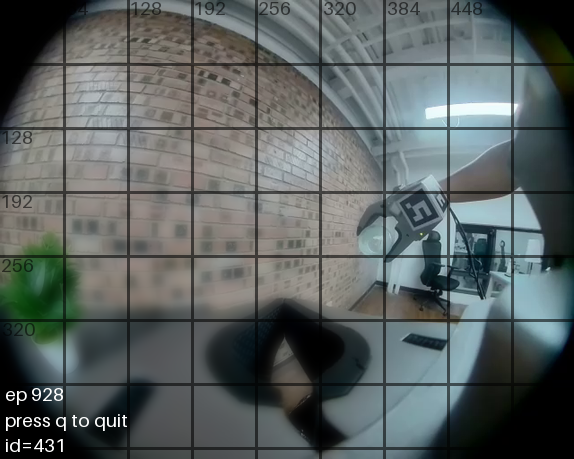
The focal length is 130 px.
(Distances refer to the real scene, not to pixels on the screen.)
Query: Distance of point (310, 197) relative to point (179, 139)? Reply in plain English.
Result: I get 74.1 cm.
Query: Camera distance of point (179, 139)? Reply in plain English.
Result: 36.7 cm or so.
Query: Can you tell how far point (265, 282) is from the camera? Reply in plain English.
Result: Approximately 66.4 cm.
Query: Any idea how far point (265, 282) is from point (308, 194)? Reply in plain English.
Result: Straight line: 58.3 cm.
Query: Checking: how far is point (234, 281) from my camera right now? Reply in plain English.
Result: That's 55.3 cm.
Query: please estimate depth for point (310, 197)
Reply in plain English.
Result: It's about 84.9 cm away.
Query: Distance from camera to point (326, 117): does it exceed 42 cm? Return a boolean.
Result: True
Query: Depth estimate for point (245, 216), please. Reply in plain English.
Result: I'd estimate 57.3 cm.
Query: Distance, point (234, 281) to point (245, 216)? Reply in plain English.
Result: Best guess: 29.3 cm.
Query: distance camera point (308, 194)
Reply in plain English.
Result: It's roughly 83.5 cm from the lens.
